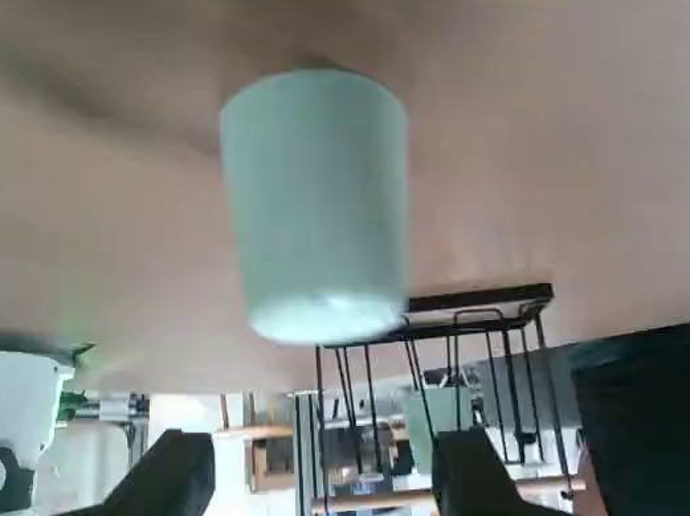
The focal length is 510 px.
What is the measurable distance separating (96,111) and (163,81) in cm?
3.1

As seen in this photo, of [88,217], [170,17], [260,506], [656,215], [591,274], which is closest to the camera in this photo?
[170,17]

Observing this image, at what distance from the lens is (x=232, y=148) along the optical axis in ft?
0.617

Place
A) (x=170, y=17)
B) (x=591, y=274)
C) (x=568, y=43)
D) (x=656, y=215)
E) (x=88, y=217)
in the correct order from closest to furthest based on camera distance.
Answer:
(x=170, y=17) < (x=568, y=43) < (x=88, y=217) < (x=656, y=215) < (x=591, y=274)

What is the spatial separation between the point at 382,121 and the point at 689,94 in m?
0.130

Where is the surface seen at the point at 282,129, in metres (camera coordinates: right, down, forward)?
(-0.021, -0.044, 0.177)

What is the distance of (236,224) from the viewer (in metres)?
0.187

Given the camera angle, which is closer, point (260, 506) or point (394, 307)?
point (394, 307)

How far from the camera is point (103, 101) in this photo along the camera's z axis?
185 mm

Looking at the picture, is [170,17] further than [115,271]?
No

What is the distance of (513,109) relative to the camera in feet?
0.679

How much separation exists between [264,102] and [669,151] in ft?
0.654

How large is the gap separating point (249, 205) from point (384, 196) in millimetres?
47

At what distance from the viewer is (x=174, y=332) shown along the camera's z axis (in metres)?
0.506

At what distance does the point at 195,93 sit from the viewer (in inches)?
7.28

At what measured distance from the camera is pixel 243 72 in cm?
17.7

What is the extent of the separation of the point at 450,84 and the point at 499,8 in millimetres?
35

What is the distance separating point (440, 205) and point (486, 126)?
74mm

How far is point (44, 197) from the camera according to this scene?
0.801 ft

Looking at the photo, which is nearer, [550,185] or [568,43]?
[568,43]

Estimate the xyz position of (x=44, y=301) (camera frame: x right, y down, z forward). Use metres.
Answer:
(-0.225, 0.032, 0.386)

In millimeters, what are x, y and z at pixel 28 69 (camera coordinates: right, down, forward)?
(-101, -60, 168)

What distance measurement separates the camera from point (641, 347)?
2.814ft
